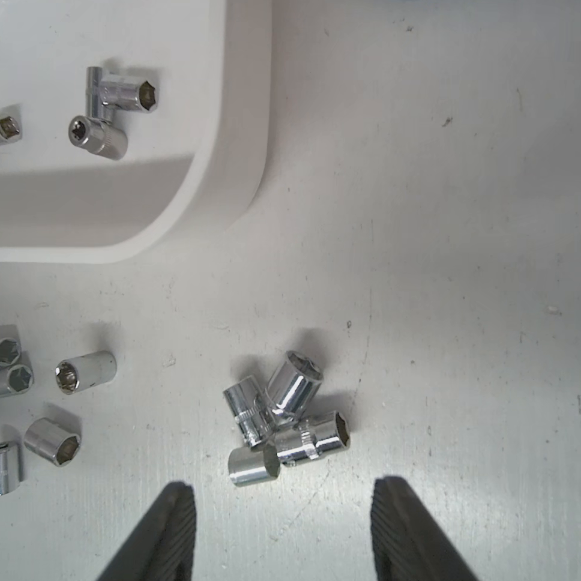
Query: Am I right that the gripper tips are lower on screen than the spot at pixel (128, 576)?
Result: no
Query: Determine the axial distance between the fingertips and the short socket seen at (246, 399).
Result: 0.069 metres
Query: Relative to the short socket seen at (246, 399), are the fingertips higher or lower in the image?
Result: lower
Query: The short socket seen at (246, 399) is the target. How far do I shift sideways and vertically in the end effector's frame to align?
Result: left by 0.005 metres and down by 0.041 metres
